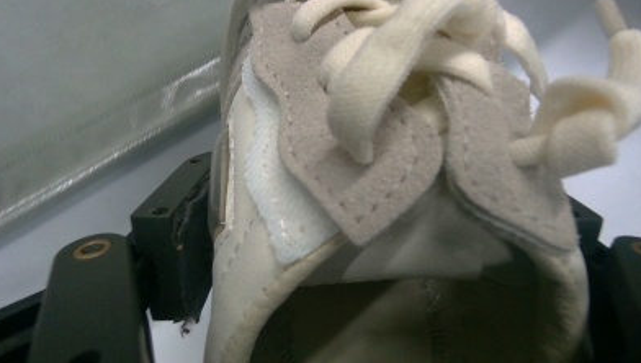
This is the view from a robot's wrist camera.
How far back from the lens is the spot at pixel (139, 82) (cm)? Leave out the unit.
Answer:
16.3
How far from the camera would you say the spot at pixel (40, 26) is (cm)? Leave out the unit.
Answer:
16.8
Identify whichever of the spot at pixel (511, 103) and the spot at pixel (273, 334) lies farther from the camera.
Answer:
spot at pixel (273, 334)
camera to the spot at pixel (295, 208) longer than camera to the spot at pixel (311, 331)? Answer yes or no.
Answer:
no
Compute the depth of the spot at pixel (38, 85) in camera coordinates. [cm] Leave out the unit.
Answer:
15.9
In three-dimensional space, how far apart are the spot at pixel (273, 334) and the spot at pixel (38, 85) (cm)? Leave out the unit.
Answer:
15.8
